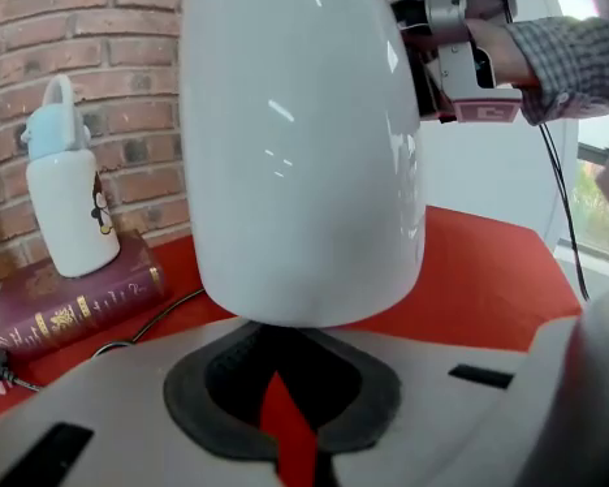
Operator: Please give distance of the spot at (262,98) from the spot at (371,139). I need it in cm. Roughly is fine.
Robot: About 4cm
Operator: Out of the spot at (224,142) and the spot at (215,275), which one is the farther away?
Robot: The spot at (215,275)
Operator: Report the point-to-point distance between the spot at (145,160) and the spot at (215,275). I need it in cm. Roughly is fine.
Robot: About 30cm
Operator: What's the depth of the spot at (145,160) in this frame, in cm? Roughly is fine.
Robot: About 24cm
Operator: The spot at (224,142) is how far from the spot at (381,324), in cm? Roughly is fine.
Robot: About 19cm
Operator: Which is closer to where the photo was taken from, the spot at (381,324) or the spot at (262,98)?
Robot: The spot at (262,98)
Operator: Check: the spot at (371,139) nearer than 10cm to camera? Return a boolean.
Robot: True
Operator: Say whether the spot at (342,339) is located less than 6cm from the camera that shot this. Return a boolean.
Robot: False
